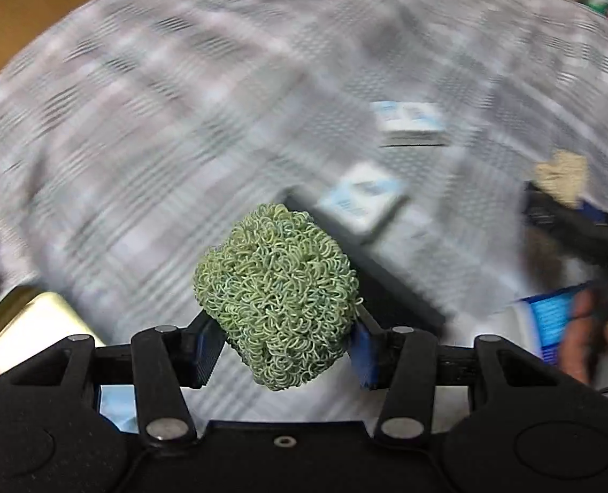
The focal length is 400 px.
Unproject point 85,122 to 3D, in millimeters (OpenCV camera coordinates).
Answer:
(-256, -143, 402)

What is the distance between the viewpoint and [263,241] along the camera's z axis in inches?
5.15

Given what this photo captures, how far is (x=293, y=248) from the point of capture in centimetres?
13.0

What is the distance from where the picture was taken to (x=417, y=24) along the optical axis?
553mm

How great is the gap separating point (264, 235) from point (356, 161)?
11.93 inches

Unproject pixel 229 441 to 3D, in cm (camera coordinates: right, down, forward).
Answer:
(-1.2, 3.4, 6.2)

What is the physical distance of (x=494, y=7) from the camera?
60.2 centimetres

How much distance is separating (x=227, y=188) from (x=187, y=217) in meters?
0.05

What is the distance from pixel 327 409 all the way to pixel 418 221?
0.20 metres

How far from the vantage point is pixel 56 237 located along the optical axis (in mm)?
352

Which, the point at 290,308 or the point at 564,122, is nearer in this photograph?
the point at 290,308

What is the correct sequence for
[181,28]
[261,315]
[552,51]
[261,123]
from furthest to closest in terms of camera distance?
[552,51]
[181,28]
[261,123]
[261,315]

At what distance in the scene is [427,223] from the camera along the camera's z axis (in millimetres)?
375

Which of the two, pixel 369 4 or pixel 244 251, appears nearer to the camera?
pixel 244 251

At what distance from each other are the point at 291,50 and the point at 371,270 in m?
0.33

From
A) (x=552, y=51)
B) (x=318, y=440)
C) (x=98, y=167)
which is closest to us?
(x=318, y=440)

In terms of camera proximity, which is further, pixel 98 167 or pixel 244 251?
pixel 98 167

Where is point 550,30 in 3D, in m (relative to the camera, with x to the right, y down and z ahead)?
(0.469, -0.393, 0.561)

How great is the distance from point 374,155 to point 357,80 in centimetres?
13.4

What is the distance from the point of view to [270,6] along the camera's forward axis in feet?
1.67

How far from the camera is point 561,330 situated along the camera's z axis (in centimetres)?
26.6

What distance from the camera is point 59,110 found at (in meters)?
0.41

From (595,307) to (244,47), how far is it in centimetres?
47.6
